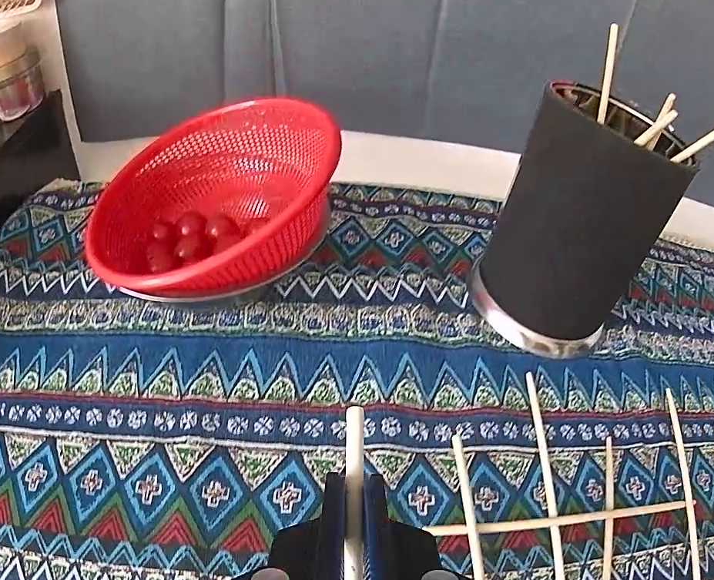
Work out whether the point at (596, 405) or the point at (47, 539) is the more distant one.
Of the two, the point at (596, 405) and the point at (47, 539), the farther is the point at (596, 405).
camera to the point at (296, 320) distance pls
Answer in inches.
Relative to the camera, the point at (296, 320) sits at a depth of 12.1 in.
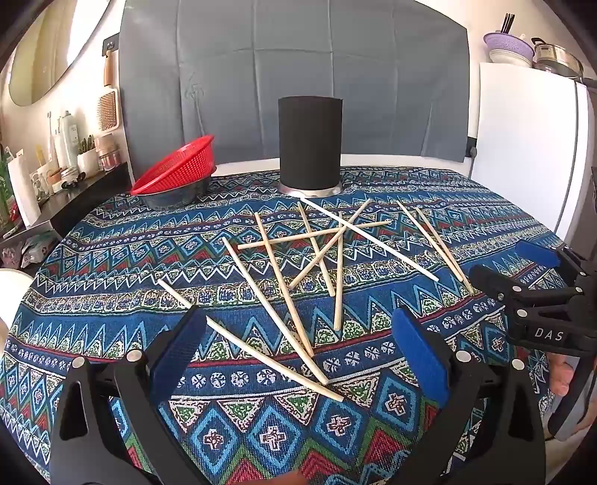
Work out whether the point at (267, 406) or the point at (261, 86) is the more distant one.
Of the two, the point at (267, 406) and the point at (261, 86), the farther is the point at (261, 86).
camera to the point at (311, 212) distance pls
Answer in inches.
Relative to the camera, the point at (311, 212) sits at a depth of 12.6 in.
